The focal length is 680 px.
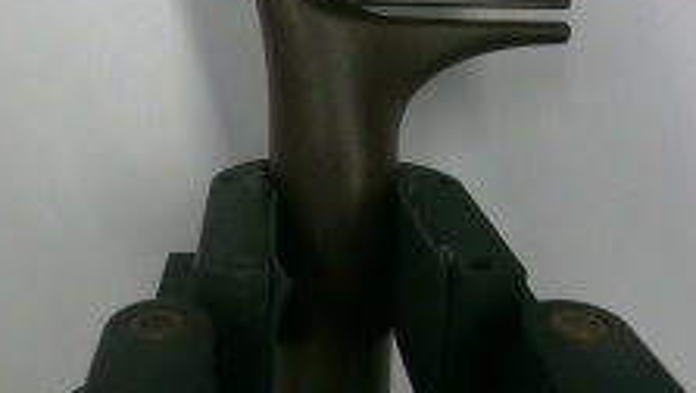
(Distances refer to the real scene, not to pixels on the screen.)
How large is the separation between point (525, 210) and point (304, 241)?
0.055 meters

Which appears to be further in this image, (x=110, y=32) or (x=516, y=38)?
(x=110, y=32)

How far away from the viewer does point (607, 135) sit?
0.129m

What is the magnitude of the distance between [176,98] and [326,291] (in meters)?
0.048

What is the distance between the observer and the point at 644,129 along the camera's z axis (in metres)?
0.130

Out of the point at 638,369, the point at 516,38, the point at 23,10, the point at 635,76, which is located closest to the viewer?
the point at 638,369

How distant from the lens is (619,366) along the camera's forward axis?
0.065 metres

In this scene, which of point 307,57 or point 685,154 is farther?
point 685,154

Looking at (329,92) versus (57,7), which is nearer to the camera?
(329,92)

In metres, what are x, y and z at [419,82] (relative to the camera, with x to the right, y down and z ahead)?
(0.009, -0.014, 0.087)

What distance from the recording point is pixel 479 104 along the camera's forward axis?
0.407ft

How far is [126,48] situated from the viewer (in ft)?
0.368

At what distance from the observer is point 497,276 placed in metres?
0.070

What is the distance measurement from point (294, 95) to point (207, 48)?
3.8cm

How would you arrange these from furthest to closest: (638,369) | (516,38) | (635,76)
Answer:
(635,76) > (516,38) > (638,369)

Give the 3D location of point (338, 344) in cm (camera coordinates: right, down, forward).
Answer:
(-0.1, 1.9, 9.0)

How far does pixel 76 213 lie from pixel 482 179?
73 mm

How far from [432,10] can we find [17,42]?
0.232ft

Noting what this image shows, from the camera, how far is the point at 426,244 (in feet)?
0.255

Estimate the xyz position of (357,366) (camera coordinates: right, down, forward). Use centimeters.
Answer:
(0.1, 2.2, 9.1)

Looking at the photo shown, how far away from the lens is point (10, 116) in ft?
0.362

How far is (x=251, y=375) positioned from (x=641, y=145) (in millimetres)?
93

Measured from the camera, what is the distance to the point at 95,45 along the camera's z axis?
11.1 cm
